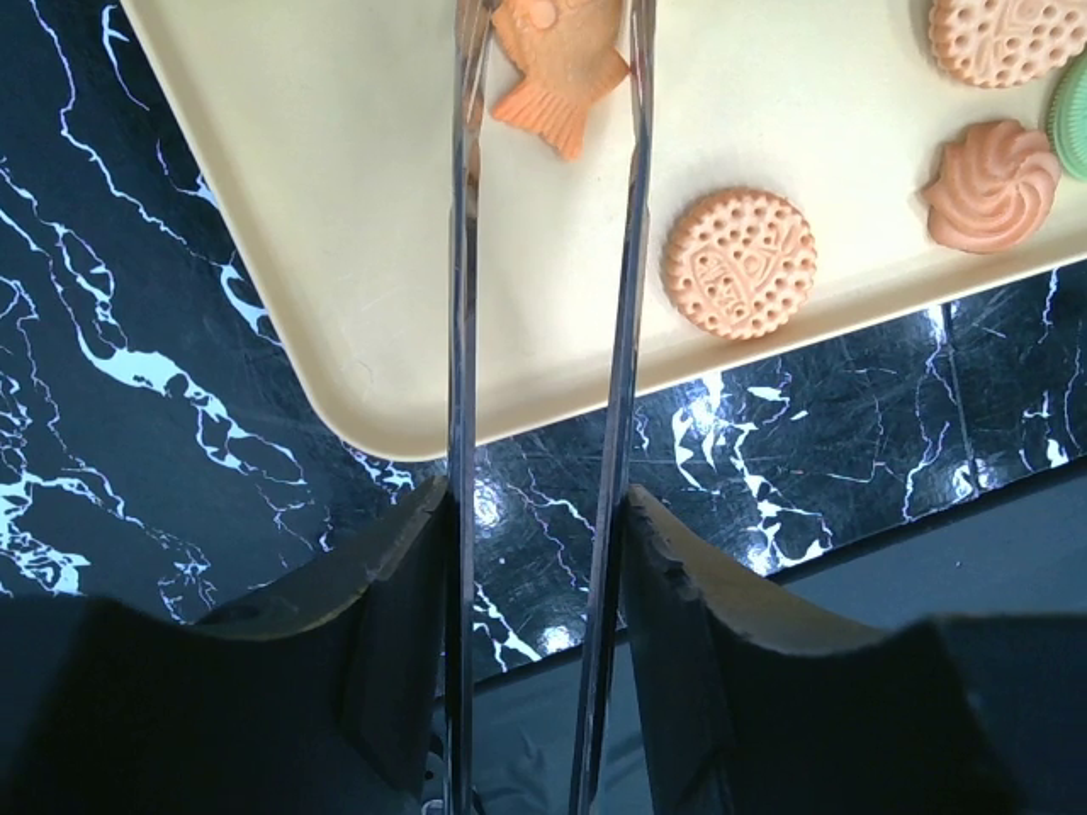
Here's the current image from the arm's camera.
For a two-finger grasp, how wide is the round dotted cookie at column 737, row 262?
Around 0.049m.
Could you estimate how far the tray at column 306, row 204 is from the camera?
Around 0.208m.
Distance of the tray at column 306, row 204 relative to the orange fish-shaped cookie at column 552, row 77?
Around 0.085m.
Give me the depth of the round dotted cookie at column 737, row 262.
Around 0.210m.
What's the depth to the orange fish-shaped cookie at column 552, row 77?
Around 0.192m.
